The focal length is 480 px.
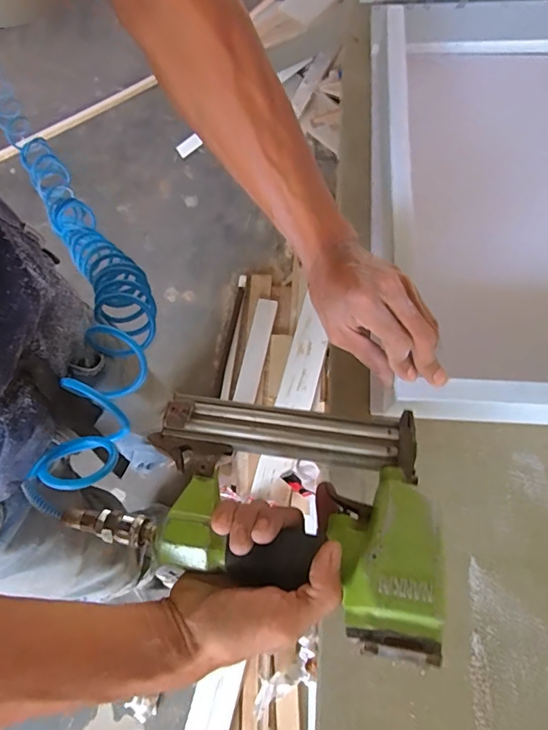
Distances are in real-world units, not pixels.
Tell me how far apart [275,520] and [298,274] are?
105.7cm

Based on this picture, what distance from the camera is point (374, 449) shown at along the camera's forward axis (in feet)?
1.207

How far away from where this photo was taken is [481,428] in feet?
1.453

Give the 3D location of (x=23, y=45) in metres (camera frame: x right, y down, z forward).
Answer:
(-0.906, -1.155, 1.722)

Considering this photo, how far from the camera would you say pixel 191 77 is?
333 mm

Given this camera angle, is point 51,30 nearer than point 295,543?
No

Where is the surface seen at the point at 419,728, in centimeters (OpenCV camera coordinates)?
(11.3, 28.2, 36.9)

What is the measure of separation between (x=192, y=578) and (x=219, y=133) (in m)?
0.328

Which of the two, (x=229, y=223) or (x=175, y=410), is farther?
(x=229, y=223)

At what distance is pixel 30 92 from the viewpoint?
1.718 metres

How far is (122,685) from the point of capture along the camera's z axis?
0.285m

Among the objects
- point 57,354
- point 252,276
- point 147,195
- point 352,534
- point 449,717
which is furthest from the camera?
point 147,195

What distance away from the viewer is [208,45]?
0.320m

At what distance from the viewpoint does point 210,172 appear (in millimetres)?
1564

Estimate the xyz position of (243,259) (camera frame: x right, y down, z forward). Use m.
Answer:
(-0.091, -0.317, 1.435)

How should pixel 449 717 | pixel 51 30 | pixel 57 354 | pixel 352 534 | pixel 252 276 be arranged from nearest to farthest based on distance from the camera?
pixel 352 534
pixel 449 717
pixel 57 354
pixel 252 276
pixel 51 30

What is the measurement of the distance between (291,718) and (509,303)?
912mm

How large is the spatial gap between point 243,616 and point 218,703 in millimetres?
916

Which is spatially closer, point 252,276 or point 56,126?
point 252,276

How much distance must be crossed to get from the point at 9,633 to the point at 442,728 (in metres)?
0.324

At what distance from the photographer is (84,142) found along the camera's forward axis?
155.6cm

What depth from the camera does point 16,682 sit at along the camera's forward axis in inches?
10.46

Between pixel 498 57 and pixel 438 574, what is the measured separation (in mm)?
592
